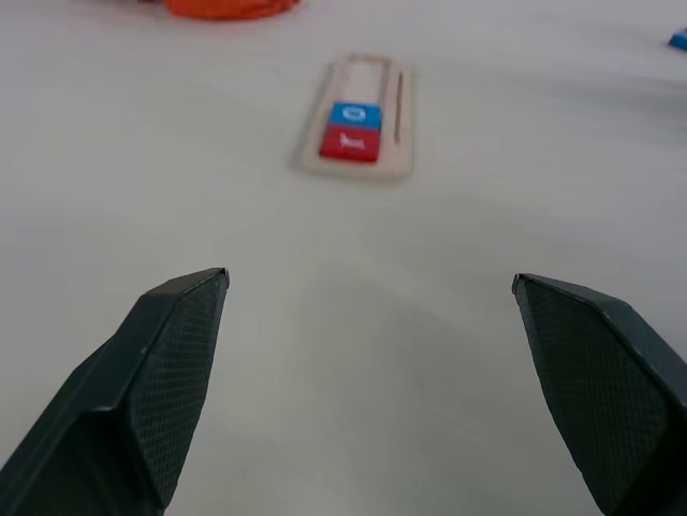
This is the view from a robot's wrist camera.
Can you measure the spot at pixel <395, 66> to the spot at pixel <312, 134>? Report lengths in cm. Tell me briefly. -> The spot at pixel <395, 66> and the spot at pixel <312, 134> are 13.3 cm apart.
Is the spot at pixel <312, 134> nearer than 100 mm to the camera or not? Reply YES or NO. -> NO
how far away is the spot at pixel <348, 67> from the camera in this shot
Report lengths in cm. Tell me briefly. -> From the viewpoint of this photo, the spot at pixel <348, 67> is 35.5 cm away.
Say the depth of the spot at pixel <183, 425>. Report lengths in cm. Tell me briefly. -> The estimated depth of the spot at pixel <183, 425> from the camera is 7.3 cm.
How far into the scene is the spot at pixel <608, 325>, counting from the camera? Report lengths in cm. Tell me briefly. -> The range from the camera to the spot at pixel <608, 325> is 6.8 cm.
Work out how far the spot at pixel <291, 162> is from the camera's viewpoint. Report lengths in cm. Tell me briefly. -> Along the camera's viewing axis, the spot at pixel <291, 162> is 25.8 cm out.
